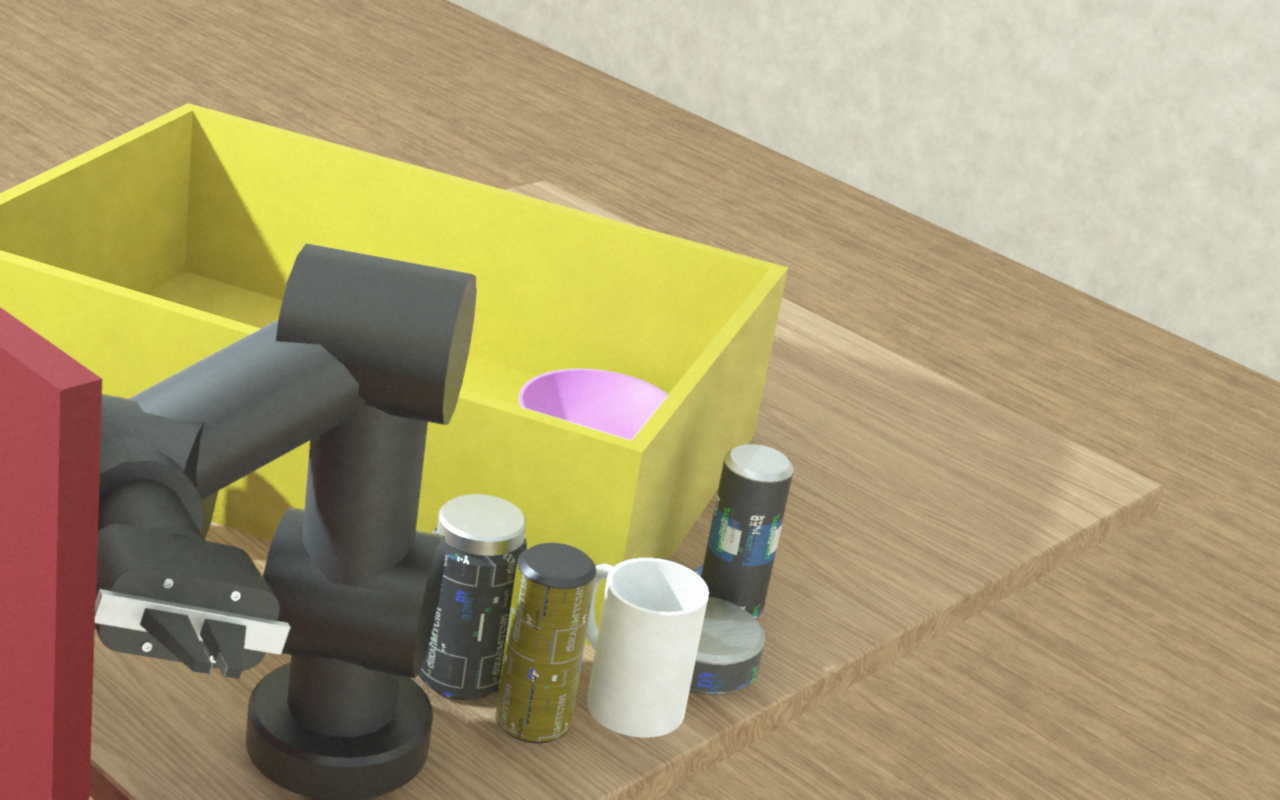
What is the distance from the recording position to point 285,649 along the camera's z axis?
4.006ft

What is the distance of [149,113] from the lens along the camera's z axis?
4.690 meters

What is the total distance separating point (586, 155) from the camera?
4.898m

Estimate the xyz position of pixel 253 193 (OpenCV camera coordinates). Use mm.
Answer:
(-368, -196, 1847)

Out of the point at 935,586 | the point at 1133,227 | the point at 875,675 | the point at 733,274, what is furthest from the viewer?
the point at 1133,227

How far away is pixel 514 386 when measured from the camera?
1.796 meters

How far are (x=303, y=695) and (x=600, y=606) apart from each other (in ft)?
0.869

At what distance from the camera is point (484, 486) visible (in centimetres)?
142.0

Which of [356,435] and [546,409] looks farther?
[546,409]

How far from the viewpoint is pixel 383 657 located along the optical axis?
120.6 cm

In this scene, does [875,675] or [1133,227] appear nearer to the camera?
[875,675]

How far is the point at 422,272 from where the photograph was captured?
1129 mm

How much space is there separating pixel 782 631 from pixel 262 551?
1.329 ft

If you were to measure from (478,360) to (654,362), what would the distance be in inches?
6.88

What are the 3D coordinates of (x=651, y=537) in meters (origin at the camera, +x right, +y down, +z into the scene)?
(0.009, 0.105, 1.477)

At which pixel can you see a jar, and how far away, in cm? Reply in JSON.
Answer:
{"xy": [474, 595], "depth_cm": 131.4}

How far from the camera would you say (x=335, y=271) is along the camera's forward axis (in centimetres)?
111.8

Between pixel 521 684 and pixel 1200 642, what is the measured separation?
2203mm
